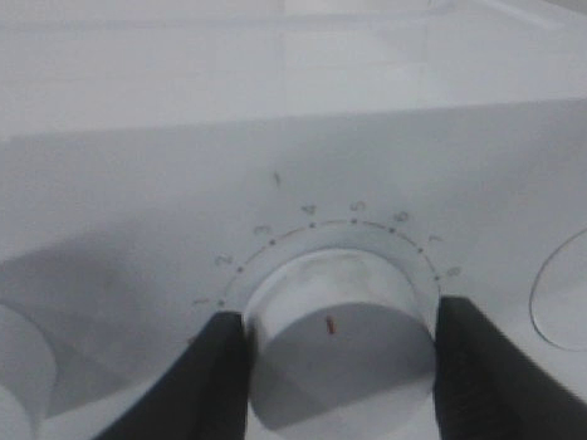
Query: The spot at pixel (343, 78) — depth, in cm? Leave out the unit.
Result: 13.4
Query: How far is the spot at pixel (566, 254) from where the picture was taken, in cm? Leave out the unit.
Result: 13.5
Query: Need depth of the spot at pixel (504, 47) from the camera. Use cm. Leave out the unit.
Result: 16.1
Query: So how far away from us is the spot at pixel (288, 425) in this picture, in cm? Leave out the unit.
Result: 12.2
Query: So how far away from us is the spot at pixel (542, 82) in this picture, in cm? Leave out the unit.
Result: 13.1
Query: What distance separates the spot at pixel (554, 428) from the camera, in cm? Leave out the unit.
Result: 7.6
